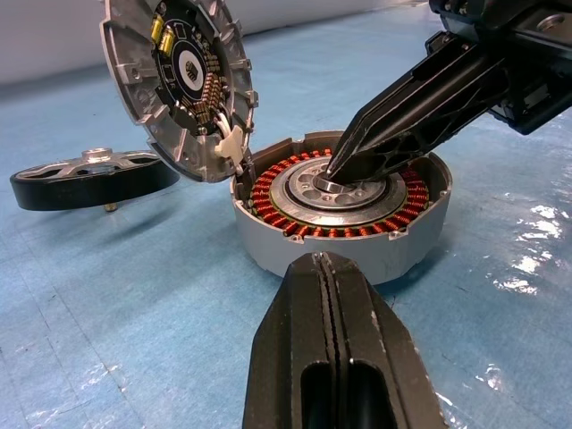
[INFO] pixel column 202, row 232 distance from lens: 18.4 cm
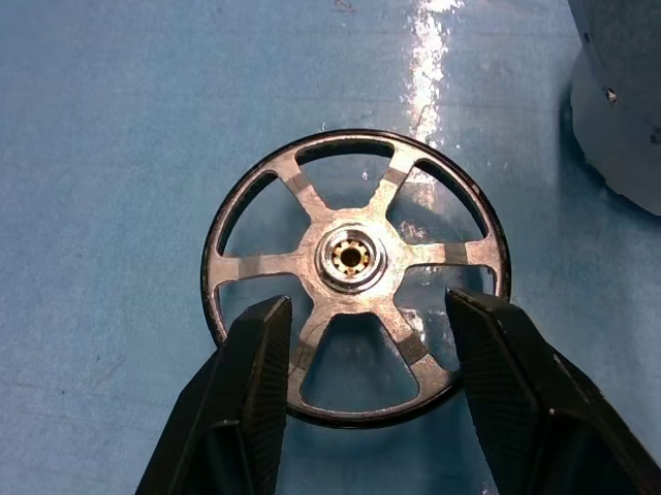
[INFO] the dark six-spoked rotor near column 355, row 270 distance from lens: 10.9 cm
